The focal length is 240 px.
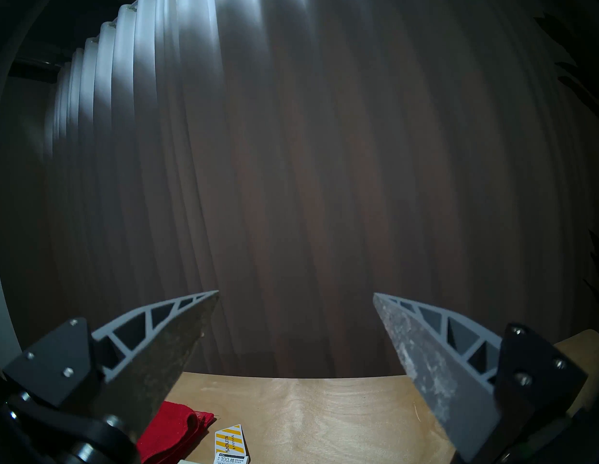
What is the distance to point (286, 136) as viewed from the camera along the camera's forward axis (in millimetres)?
910

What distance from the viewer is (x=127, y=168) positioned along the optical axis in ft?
3.85

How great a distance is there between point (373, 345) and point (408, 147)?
74.5cm

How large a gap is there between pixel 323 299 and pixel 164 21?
1675 mm

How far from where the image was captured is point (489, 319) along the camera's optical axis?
29.22 inches

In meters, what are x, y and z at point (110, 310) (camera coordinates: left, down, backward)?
(1.217, 0.509, -1.334)

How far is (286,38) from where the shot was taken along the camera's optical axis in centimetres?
86.9

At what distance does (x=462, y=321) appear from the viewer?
73 mm

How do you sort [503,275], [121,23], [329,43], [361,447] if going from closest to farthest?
1. [361,447]
2. [503,275]
3. [329,43]
4. [121,23]

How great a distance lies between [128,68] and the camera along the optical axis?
114.5 cm

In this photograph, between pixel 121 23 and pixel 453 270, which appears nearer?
pixel 453 270

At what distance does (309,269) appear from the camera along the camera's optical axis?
93.5cm

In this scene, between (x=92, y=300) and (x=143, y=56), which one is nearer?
(x=143, y=56)

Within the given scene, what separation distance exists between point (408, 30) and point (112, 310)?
2.11 meters

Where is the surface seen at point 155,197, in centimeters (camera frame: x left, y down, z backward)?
(72.8, -17.5, -112.3)

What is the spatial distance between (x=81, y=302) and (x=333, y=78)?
2.15 m

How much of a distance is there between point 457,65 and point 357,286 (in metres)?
0.88

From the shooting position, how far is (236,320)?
1.05 metres

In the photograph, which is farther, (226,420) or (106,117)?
(106,117)

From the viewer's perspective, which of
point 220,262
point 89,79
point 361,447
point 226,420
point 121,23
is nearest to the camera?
point 361,447

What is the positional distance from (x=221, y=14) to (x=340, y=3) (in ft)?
1.91

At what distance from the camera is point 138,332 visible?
0.231 feet

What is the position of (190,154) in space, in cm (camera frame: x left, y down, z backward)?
(50.9, -36.2, -105.3)
